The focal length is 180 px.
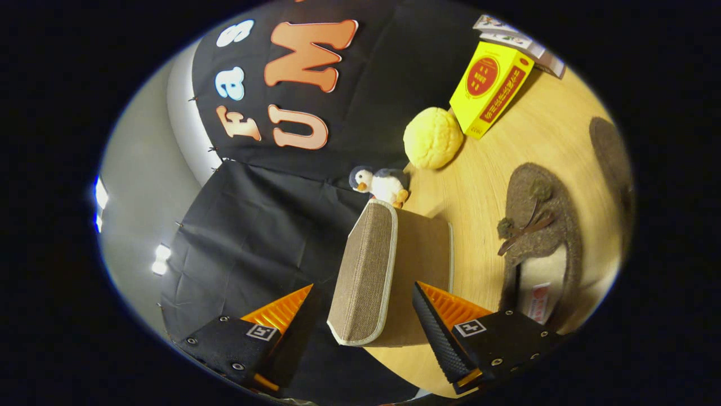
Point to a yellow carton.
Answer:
[490,87]

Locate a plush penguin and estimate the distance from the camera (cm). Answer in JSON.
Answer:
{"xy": [380, 183], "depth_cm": 61.2}

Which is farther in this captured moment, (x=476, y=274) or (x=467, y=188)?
(x=467, y=188)

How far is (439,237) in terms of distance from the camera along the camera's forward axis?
319 mm

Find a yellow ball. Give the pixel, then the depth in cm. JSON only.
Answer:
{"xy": [432, 138], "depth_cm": 35.7}

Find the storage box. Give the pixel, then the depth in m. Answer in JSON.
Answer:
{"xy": [388, 270], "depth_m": 0.238}

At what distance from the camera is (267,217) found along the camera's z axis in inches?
40.55

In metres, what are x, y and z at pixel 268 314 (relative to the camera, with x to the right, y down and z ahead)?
(-0.060, 0.073, 0.083)

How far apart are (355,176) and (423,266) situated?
0.432 metres

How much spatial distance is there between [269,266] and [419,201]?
87.7 cm

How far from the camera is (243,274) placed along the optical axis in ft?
2.676

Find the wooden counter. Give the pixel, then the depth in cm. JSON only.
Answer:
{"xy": [507, 146], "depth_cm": 23.4}

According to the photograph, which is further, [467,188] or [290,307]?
[467,188]

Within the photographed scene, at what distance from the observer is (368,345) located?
0.598 ft

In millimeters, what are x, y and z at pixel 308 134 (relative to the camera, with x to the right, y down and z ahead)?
(-277, -418, 792)

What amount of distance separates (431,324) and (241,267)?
1104 mm

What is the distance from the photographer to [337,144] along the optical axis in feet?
2.712

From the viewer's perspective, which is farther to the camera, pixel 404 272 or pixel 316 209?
pixel 316 209

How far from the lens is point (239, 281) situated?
0.789 meters

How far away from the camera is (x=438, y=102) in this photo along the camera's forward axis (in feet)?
1.646

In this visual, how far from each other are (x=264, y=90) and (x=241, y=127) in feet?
1.197

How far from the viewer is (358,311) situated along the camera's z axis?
7.92 inches
